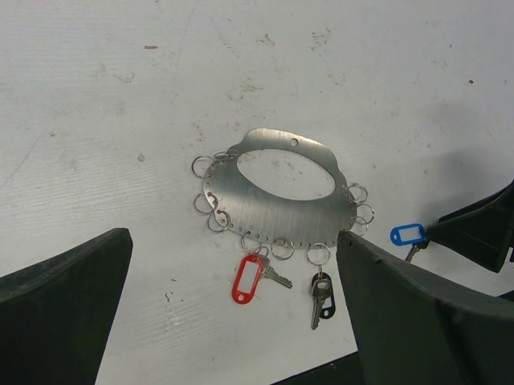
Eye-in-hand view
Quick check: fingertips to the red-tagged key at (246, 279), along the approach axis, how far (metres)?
0.071 meters
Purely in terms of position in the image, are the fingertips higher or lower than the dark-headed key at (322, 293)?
Higher
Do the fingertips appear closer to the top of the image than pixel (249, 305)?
Yes
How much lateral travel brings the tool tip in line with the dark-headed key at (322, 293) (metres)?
Right: 0.085 meters
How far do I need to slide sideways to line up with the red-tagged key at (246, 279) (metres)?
Right: 0.007 meters
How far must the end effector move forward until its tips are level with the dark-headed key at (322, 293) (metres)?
0.070 meters
